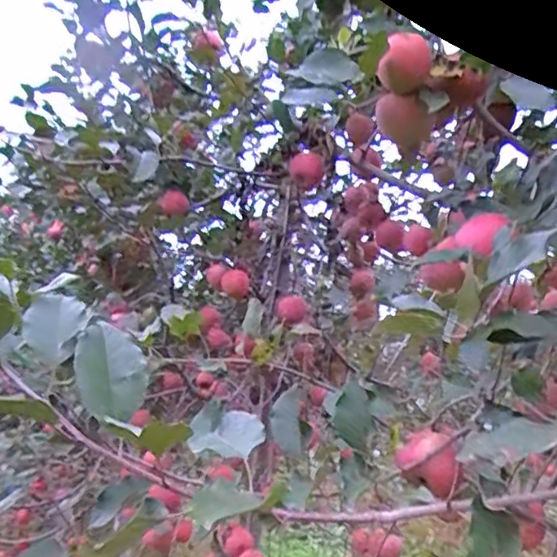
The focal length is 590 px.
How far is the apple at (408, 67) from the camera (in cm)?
72.7
